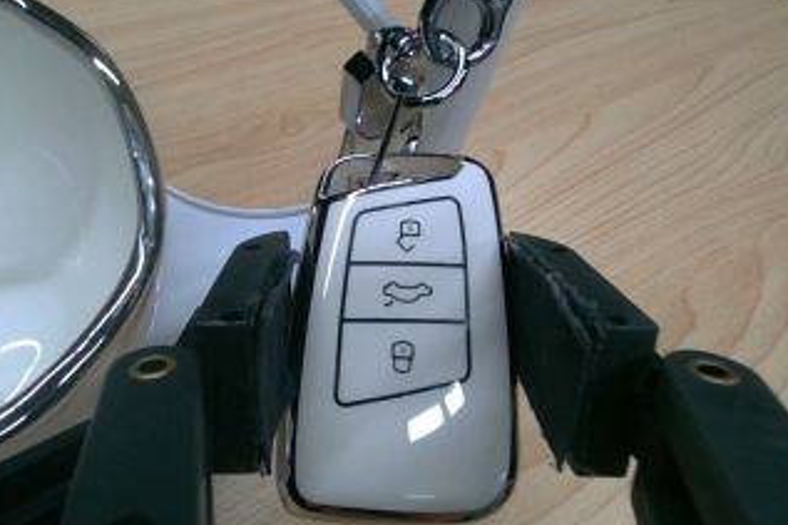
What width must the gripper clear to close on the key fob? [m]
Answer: Roughly 0.036 m.
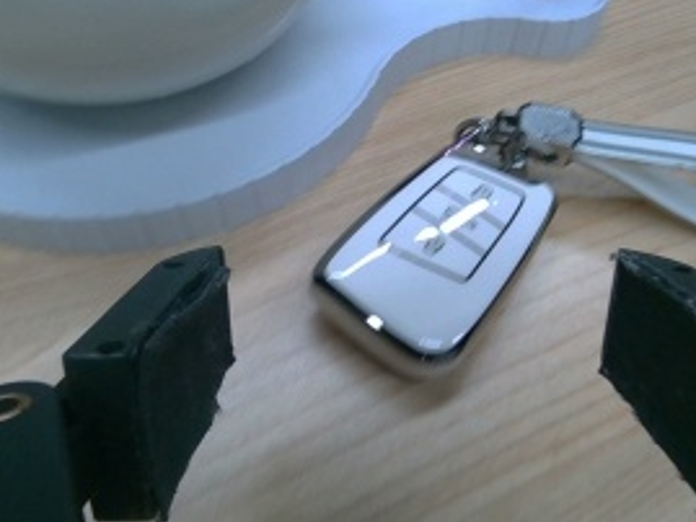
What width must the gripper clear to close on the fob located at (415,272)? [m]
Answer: Roughly 0.037 m.
